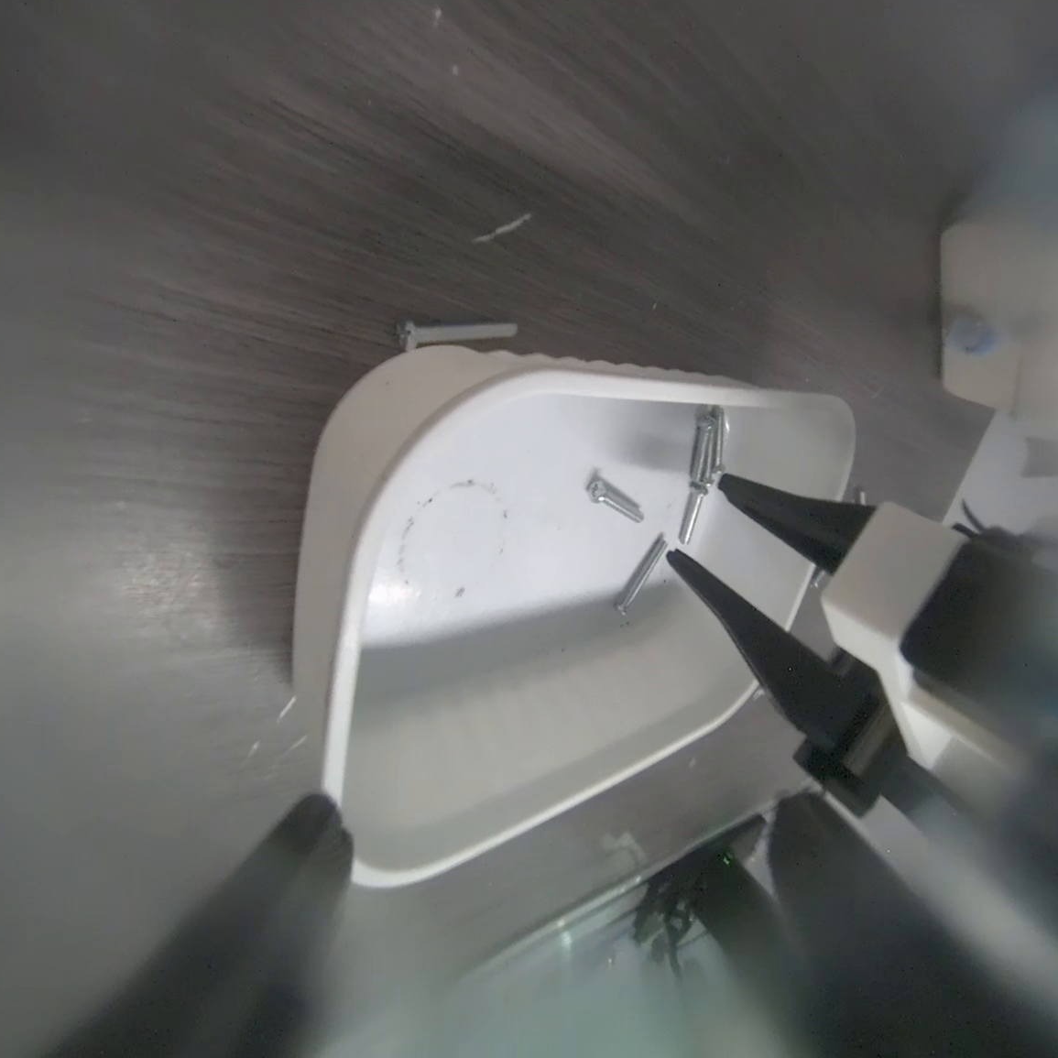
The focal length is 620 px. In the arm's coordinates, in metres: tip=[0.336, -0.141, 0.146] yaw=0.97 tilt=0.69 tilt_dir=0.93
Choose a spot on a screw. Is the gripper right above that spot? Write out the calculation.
Screw: pixel (645, 567)
Going straight down, the gripper lands at: (356, 619)
Error right in the image: about 0.173 m
Error up in the image: about -0.092 m (as if seen from straight overhead; perspective puts the point's pixel above the landing spot)
Image right, in the arm's axes = (cos(yaw), sin(yaw)) = (cos(0.97), sin(0.97)) = (0.565, 0.825)
Image up, in the arm's axes = (-sin(yaw), cos(yaw)) = (-0.825, 0.565)
Move = error right * image right + error up * image up = 0.173 * (0.565, 0.825) + (-0.092) * (-0.825, 0.565) = (0.174, 0.091) m
New position = tip + move = (0.336, -0.141) + (0.174, 0.091) = (0.510, -0.050) m
Distance to move = sqrt(0.174^2 + 0.091^2) = 0.196 m
Lined up (within 0.02 m)? 0.196 >= 0.02, so no
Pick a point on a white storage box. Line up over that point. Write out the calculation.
White storage box: pixel (486, 693)
Going straight down, the gripper lands at: (356, 619)
Error right in the image: about 0.070 m
Error up in the image: about -0.109 m
Image right, in the arm's axes = (cos(yaw), sin(yaw)) = (cos(0.97), sin(0.97)) = (0.565, 0.825)
Image up, in the arm's axes = (-sin(yaw), cos(yaw)) = (-0.825, 0.565)
Move = error right * image right + error up * image up = 0.070 * (0.565, 0.825) + (-0.109) * (-0.825, 0.565) = (0.129, -0.004) m
New position = tip + move = (0.336, -0.141) + (0.129, -0.004) = (0.465, -0.145) m
Distance to move = sqrt(0.129^2 + (-0.004)^2) = 0.129 m
Lined up before moving (within 0.02 m)? 0.129 >= 0.02, so no
